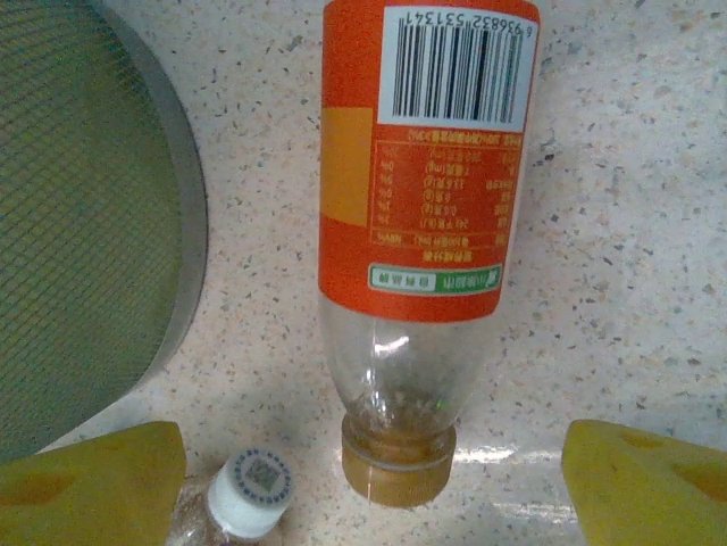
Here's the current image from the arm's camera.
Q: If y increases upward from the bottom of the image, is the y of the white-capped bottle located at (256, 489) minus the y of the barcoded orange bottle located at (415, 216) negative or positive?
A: Negative
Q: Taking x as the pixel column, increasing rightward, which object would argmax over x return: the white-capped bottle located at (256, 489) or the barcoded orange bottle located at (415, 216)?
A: The barcoded orange bottle
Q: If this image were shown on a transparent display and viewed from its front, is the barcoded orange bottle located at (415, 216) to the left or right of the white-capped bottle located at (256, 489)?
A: Right
